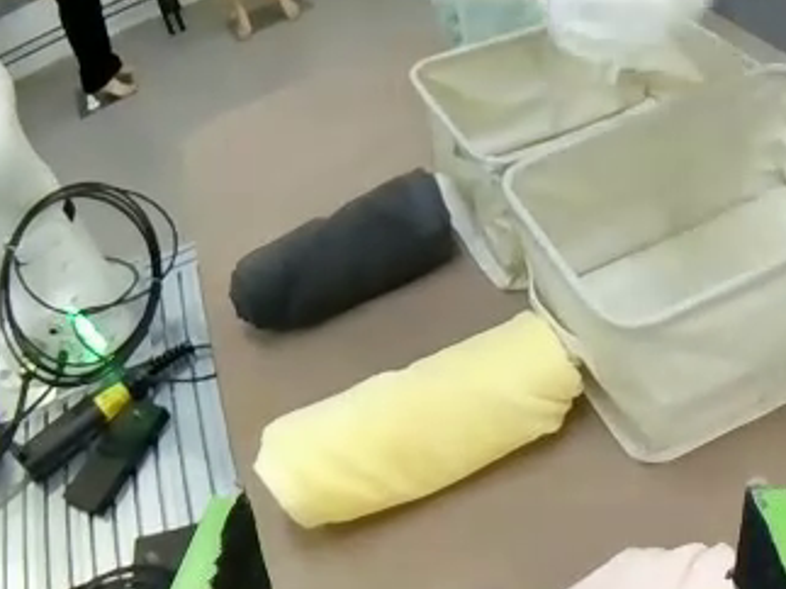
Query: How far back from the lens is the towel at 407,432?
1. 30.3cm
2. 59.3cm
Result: 2
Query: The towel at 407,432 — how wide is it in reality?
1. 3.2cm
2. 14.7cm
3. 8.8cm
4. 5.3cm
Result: 3
